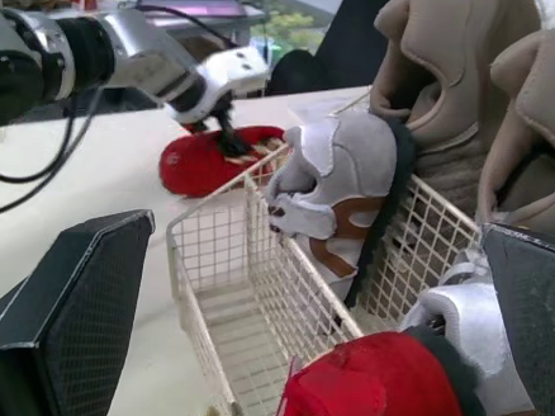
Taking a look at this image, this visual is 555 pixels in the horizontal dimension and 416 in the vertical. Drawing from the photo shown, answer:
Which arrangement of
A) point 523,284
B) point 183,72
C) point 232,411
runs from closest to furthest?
point 523,284
point 232,411
point 183,72

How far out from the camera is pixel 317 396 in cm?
17.4

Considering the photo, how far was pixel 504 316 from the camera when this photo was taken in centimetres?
9.3

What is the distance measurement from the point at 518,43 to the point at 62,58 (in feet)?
1.068

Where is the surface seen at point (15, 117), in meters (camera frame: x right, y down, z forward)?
(-0.189, -0.065, 0.357)

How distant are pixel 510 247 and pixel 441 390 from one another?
0.109 meters

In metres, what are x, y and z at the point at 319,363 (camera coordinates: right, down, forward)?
(0.016, 0.060, 0.191)

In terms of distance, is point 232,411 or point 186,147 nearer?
point 232,411

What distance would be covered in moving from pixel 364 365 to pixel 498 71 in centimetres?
13.6

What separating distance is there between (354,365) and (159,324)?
27.4 cm

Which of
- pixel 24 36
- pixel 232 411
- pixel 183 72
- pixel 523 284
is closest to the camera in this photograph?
pixel 523 284

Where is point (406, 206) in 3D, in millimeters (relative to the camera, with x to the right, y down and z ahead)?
(84, -1, 319)

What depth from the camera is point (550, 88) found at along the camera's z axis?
0.186m

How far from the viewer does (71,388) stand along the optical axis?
0.066m

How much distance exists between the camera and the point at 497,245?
9.5 centimetres

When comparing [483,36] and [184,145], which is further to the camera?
[184,145]

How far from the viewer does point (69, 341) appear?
6.5cm

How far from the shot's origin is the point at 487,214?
0.247 metres

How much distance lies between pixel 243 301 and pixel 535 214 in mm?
282

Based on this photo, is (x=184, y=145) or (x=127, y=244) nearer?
(x=127, y=244)

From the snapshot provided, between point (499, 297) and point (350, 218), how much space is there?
198mm

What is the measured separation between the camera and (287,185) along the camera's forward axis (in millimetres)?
317

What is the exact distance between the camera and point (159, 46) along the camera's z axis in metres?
0.456
